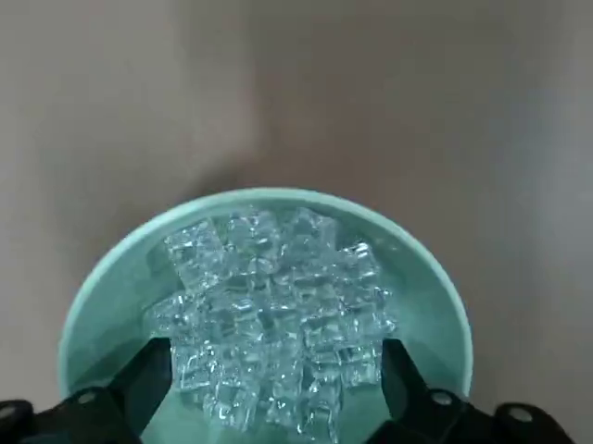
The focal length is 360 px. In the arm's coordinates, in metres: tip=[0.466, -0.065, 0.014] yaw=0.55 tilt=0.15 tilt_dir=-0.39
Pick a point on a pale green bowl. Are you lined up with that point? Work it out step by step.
Pale green bowl: pixel (102, 337)
Going straight down, the gripper lands at: (279, 343)
Gap right in the picture: about -0.062 m
Gap up in the picture: about 0.019 m
Picture right, in the arm's axes = (cos(yaw), sin(yaw)) = (cos(0.55), sin(0.55)) = (0.853, 0.523)
Picture up, in the arm's axes = (-sin(yaw), cos(yaw)) = (-0.523, 0.853)
Move = gap right * picture right + gap up * picture up = -0.062 * (0.853, 0.523) + 0.019 * (-0.523, 0.853) = (-0.063, -0.016) m
Target = tip + move = (0.466, -0.065) + (-0.063, -0.016) = (0.403, -0.081) m
Distance to move = sqrt((-0.063)^2 + (-0.016)^2) = 0.065 m
Lined up (within 0.02 m)? 0.065 >= 0.02, so no
